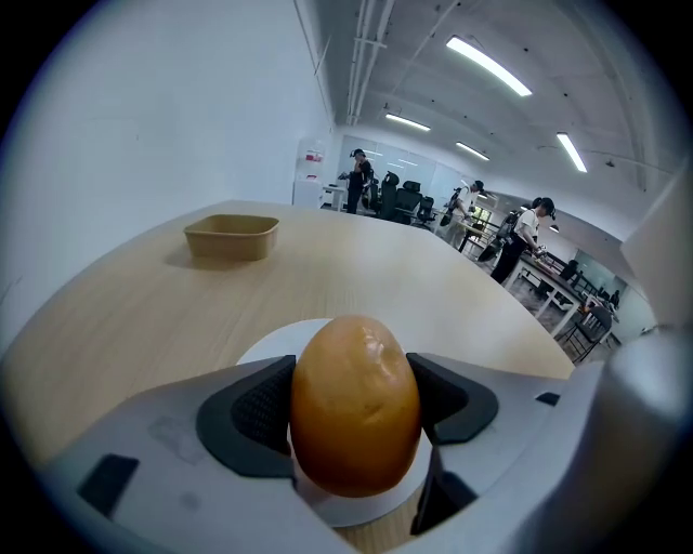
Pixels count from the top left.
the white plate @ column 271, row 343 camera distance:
124 mm
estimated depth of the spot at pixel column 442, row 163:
3729 mm
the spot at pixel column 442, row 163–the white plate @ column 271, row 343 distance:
5598 mm
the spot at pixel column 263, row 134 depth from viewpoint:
702 mm
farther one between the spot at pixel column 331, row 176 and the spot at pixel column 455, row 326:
the spot at pixel column 331, row 176
